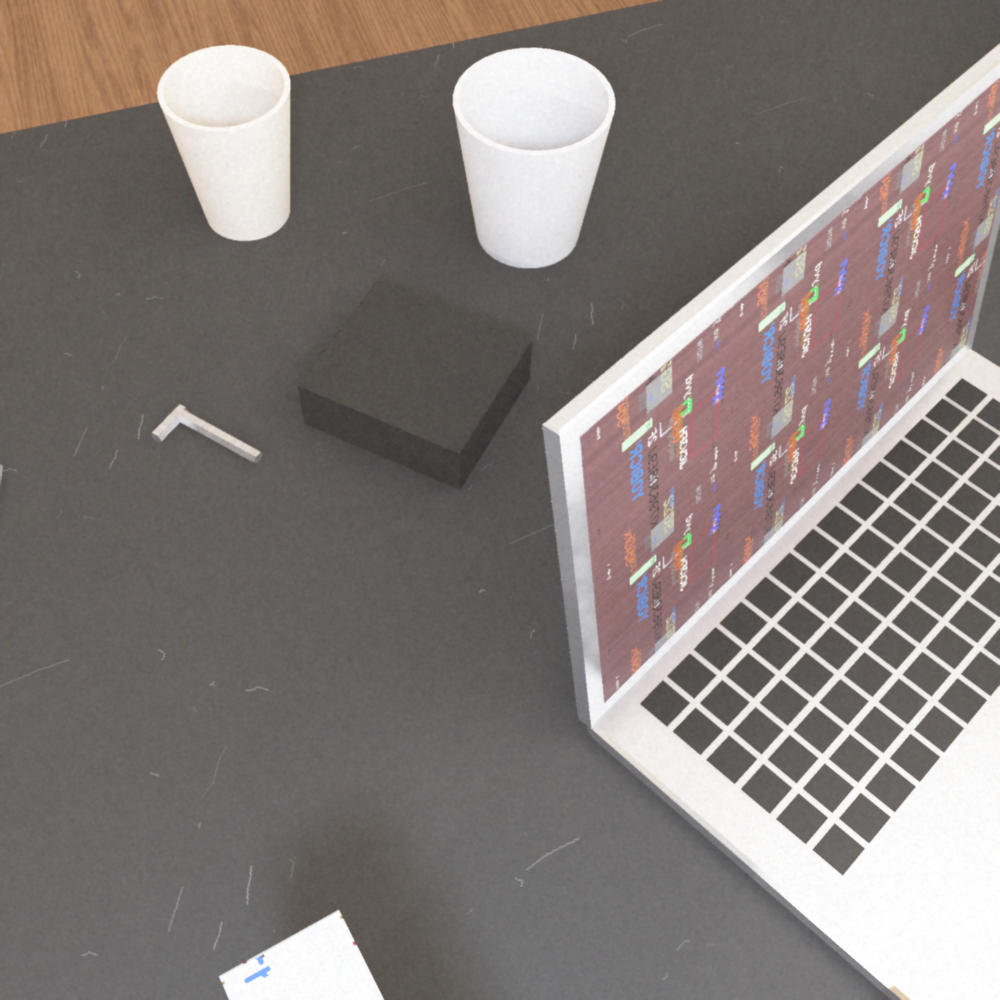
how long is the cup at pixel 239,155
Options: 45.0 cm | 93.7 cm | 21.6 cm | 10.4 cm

10.4 cm

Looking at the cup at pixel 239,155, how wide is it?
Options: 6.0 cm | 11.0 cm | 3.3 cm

6.0 cm

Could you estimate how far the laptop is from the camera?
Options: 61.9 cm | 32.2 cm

61.9 cm

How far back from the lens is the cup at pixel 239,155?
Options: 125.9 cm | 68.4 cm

68.4 cm

